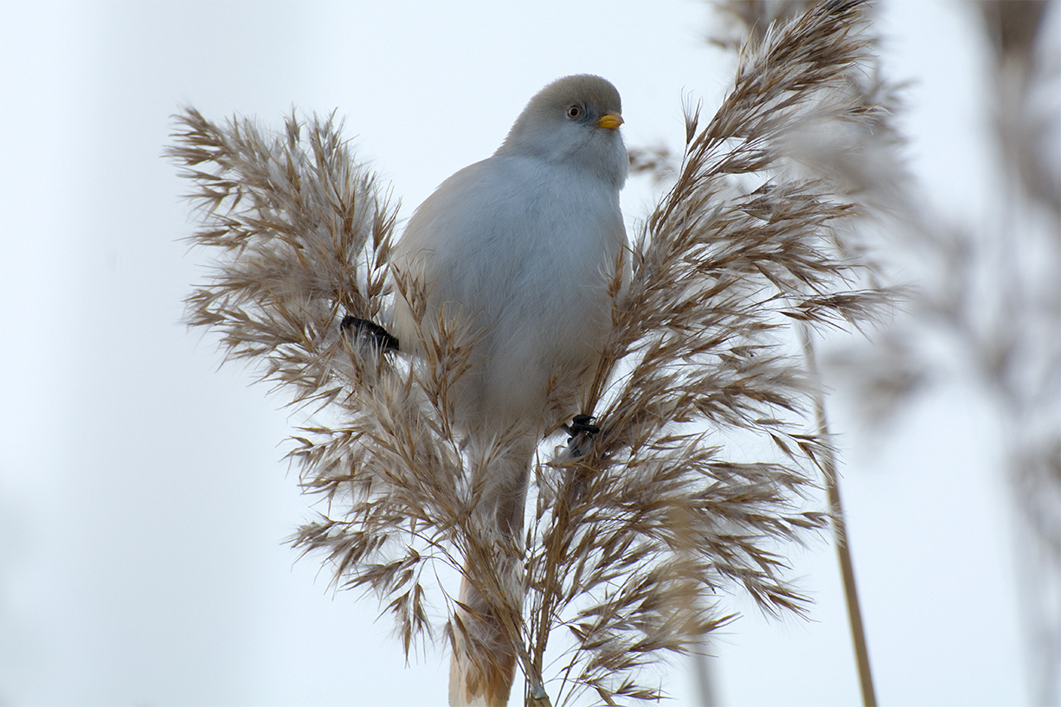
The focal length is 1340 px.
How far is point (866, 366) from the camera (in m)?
0.30
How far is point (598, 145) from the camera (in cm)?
34.2
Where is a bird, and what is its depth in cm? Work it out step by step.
Location: (516, 317)
Endpoints: (465, 703), (549, 83)
Size in pixels = √((549 - 465)² + (703 - 83)²) = 626 px
Physical size ≈ 14.0 cm
Depth = focal length · physical size / size in pixels = 1340 · 14.0 / 626 = 30.0 cm
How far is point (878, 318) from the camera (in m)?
0.28
